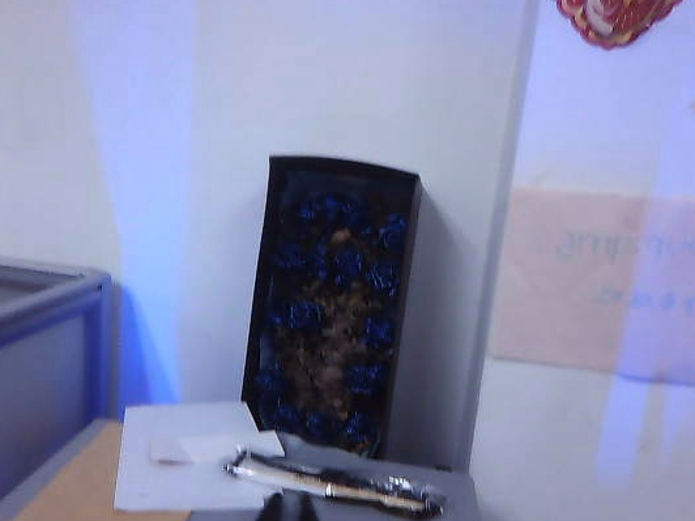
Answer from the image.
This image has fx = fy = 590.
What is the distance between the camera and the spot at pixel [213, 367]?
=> 103.0cm.
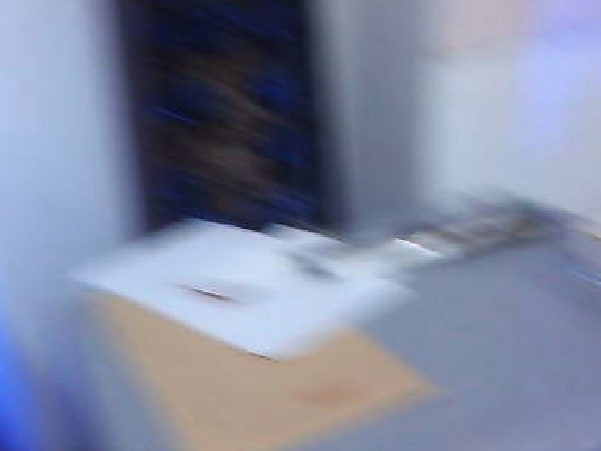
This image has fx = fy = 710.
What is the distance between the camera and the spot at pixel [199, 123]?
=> 76.8cm.
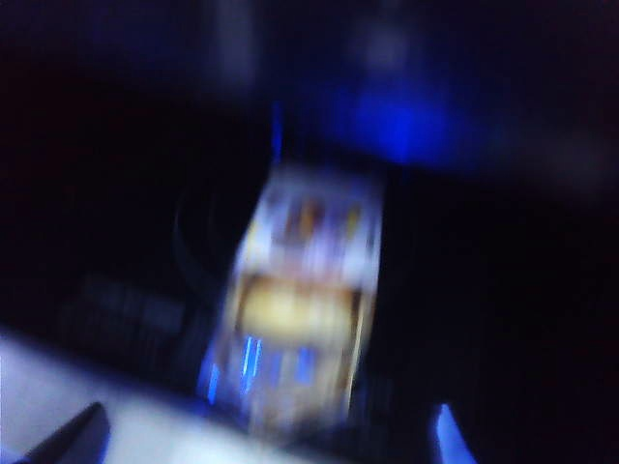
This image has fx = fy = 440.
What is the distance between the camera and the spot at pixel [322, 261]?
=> 19.7cm.
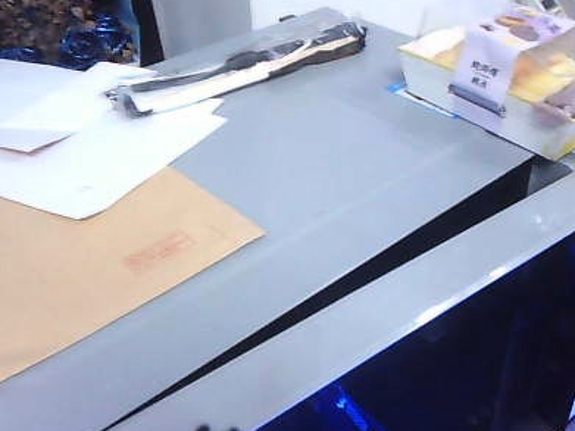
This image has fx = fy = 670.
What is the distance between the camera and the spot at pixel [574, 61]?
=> 40.8cm.
